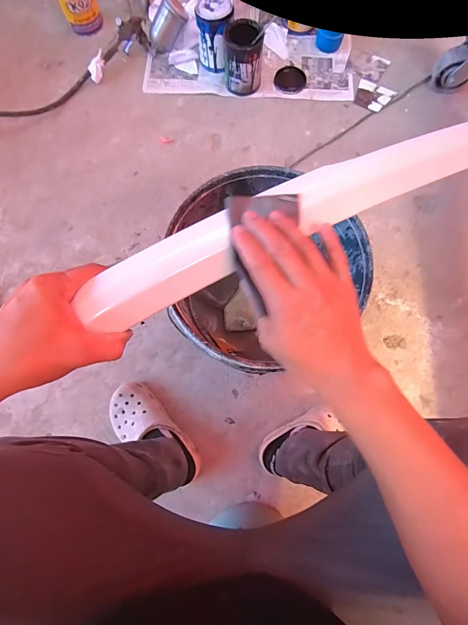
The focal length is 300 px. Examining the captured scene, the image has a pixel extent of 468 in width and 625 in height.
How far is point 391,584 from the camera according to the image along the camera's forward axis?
0.292 metres

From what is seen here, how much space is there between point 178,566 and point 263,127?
97.1cm

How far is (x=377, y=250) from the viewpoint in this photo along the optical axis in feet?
2.558

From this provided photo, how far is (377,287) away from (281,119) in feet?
1.800

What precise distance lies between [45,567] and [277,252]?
339 mm

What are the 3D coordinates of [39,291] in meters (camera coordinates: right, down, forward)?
(-0.149, -0.016, 0.232)

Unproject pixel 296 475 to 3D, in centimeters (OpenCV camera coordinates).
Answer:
(10.9, 28.5, 53.3)

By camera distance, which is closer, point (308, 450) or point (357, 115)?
point (308, 450)

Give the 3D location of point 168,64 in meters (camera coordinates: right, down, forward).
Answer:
(-0.198, -0.750, 0.918)

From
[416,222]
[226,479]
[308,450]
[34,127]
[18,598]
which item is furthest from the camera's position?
[34,127]

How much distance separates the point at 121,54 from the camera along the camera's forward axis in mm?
925

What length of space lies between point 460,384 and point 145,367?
28.92 inches

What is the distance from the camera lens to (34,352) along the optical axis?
0.223m

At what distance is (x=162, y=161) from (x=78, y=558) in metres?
0.870

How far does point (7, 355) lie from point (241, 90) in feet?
3.161

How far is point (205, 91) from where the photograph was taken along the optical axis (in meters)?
0.903

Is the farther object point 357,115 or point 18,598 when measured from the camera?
point 357,115

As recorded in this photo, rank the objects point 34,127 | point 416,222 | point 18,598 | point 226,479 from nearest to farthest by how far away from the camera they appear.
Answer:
point 18,598, point 226,479, point 416,222, point 34,127

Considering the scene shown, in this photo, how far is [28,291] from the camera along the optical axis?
23.2cm

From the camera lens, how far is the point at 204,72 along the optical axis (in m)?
0.910

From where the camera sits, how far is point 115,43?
0.883m

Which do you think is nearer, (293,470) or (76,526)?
(76,526)

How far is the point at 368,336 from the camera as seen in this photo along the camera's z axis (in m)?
0.735
